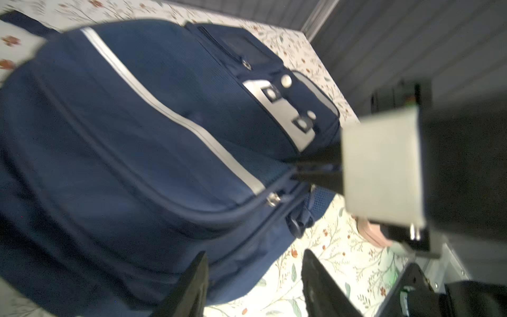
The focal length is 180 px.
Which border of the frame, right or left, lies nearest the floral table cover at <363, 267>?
right
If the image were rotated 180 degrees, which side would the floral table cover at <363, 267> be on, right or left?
left
